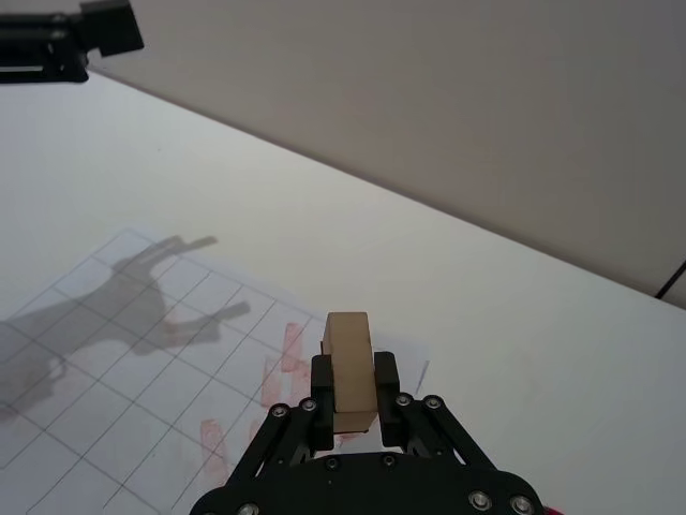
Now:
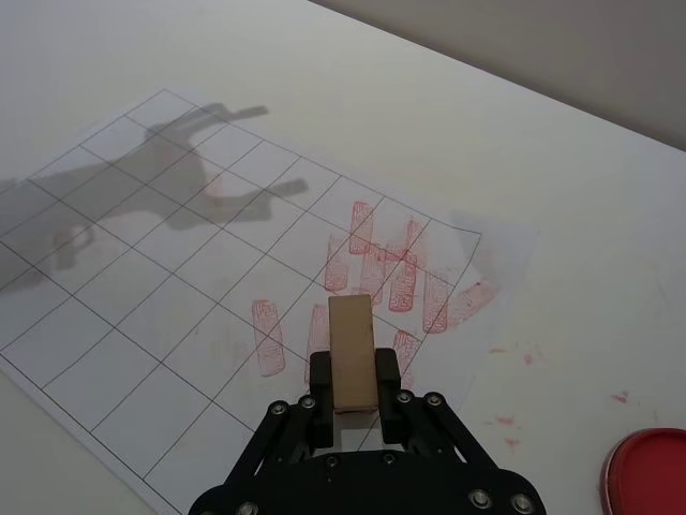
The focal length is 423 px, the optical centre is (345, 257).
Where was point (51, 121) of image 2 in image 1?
[27, 266]
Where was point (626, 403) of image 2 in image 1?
hidden
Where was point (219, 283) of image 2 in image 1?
[173, 407]
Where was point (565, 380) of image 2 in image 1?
hidden
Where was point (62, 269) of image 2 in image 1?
[35, 406]
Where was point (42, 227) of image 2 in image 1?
[17, 367]
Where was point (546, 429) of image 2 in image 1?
hidden
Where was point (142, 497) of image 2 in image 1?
out of view
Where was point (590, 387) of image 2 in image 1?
hidden
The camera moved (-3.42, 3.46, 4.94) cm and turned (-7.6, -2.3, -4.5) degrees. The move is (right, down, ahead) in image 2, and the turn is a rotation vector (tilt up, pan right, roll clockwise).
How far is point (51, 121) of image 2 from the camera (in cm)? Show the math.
In image 1: (27, 266)
Lens distortion: small
Without the rotation = (27, 266) rotated by (7.6, 2.3, 4.5) degrees = (52, 186)
Disparity in y = 186 - 121 = 65 px
Pixels from centre = 186 - 257 = -71 px
Depth = (focal length * move down - pixels from centre * move ahead) / disparity = (423 * 3.46 - (-71) * 4.94) / 65 = (1463.58 - (-350.74)) / 65 = 1814.32 / 65 = 27.9 cm
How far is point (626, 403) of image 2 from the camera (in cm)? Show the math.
In image 1: hidden, so can't triangulate
Depth: about 18.1 cm
